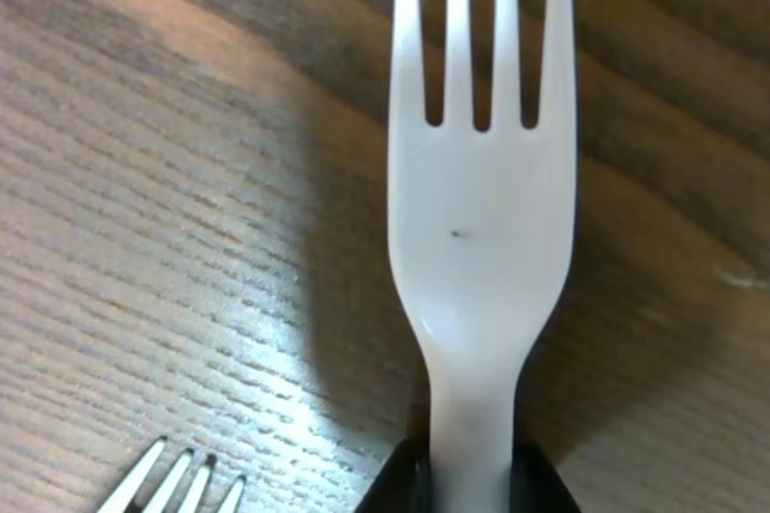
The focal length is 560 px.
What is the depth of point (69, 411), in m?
0.096
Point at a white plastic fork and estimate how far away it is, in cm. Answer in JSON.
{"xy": [483, 185], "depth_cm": 7.7}
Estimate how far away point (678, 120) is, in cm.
7.5
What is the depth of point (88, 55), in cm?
7.5
